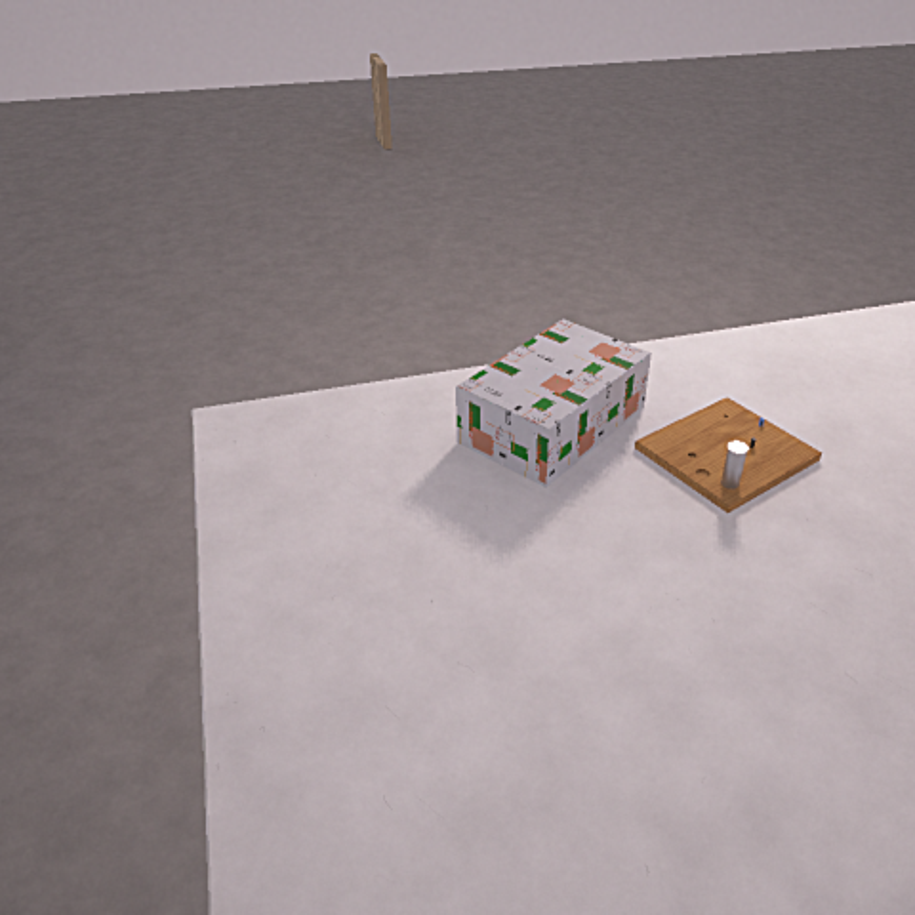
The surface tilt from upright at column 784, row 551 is 90°.
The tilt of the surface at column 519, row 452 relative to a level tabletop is 90°.
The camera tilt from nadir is 52°.
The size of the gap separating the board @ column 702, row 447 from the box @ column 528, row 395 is 3.2 centimetres.
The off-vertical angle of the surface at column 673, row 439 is 90°.
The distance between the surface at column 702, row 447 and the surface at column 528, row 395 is 18.9 centimetres.
